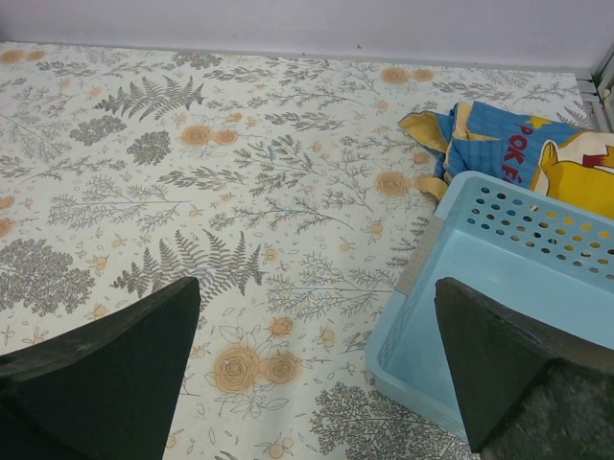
camera depth of point (608, 226) = 0.33 m
point (230, 41) depth value = 0.66 m
more remote of point (466, 248) and point (363, 438) = point (466, 248)
which nearer point (543, 343) or point (171, 286) = point (543, 343)
distance camera to point (282, 402) = 0.36 m
Euclidean distance point (543, 343) to point (230, 41) = 0.68 m
